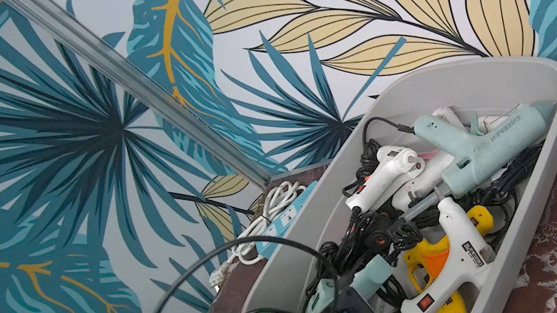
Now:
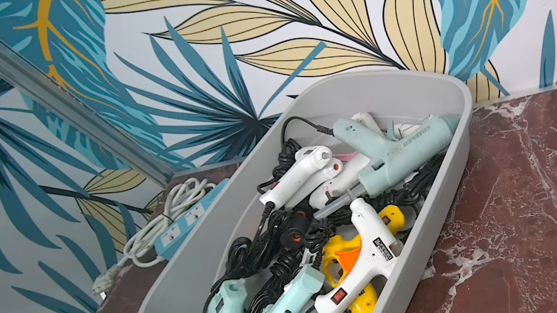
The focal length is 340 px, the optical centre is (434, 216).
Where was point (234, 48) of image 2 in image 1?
[320, 53]
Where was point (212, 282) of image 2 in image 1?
[304, 283]
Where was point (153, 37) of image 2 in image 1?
[251, 51]
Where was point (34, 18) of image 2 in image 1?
[161, 46]
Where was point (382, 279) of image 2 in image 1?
[472, 286]
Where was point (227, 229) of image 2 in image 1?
[316, 231]
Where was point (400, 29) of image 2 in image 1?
[484, 13]
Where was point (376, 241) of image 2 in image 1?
[465, 245]
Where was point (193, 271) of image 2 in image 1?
[288, 271]
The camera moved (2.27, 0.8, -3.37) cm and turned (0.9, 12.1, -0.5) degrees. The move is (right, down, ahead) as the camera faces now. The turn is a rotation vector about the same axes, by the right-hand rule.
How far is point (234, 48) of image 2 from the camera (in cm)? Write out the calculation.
In image 1: (320, 53)
Lens distortion: small, but non-square pixels can throw off triangulation
Depth by eye ~ 54.4 cm
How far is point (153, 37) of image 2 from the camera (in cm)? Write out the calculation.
In image 1: (251, 51)
Lens distortion: small, but non-square pixels can throw off triangulation
Depth by eye ~ 53.6 cm
